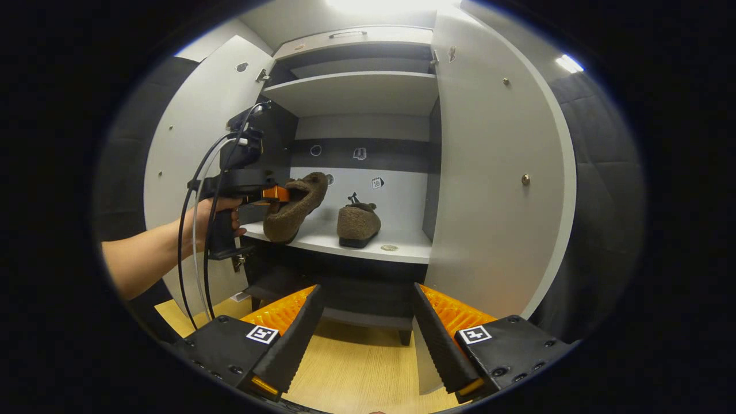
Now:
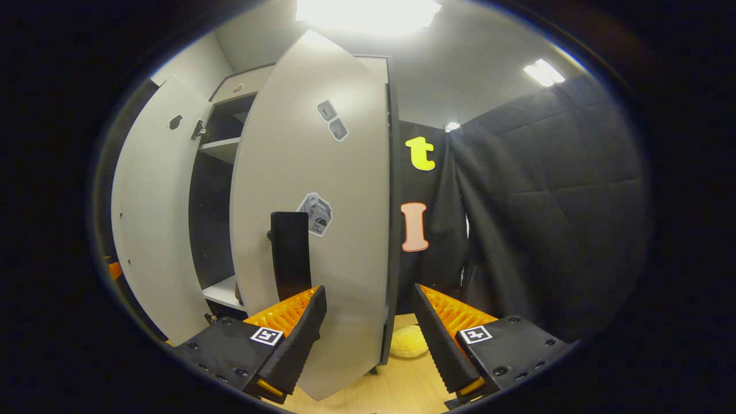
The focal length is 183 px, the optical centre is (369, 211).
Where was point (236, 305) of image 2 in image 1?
hidden
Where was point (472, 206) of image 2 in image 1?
hidden
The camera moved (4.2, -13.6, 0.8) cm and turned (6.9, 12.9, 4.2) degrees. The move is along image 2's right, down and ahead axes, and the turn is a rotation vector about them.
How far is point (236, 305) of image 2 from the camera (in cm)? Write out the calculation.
Match in image 1: hidden, so can't triangulate
Depth ≈ 29.7 cm
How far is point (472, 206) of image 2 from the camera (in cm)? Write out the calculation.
Match in image 1: hidden, so can't triangulate
Depth ≈ 93.8 cm
